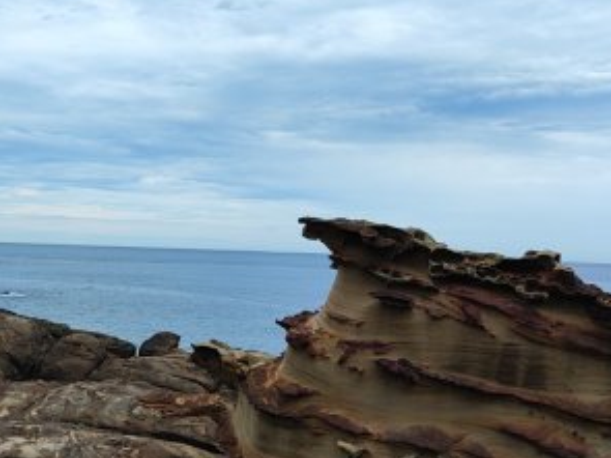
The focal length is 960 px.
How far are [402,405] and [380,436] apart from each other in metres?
0.42

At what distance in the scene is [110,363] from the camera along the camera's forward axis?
111ft

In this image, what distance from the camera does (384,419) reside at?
10.3m

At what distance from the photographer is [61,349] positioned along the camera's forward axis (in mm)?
33672

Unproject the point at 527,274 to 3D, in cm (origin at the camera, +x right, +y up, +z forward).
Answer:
(229, -48, 1024)

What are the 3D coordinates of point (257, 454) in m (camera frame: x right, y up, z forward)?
(-0.54, -2.58, 10.86)

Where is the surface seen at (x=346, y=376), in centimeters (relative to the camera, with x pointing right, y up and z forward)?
(45, -161, 1052)

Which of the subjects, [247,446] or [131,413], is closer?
[247,446]

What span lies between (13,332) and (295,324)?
79.1 feet

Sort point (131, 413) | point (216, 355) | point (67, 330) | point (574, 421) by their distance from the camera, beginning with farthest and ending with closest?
1. point (67, 330)
2. point (131, 413)
3. point (216, 355)
4. point (574, 421)

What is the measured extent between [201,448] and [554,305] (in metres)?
19.9

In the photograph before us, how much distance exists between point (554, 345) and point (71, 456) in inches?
729

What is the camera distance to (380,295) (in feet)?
34.4

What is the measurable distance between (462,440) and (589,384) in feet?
4.60

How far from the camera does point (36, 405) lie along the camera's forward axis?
2819cm

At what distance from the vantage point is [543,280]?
10.1 meters

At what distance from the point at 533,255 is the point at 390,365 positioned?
73.1 inches

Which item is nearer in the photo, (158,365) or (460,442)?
(460,442)

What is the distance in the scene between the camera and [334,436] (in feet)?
34.0

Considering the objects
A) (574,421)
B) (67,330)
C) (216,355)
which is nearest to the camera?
(574,421)

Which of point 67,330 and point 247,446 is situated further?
point 67,330

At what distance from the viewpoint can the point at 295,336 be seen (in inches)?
426

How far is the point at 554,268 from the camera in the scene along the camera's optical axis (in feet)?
33.1
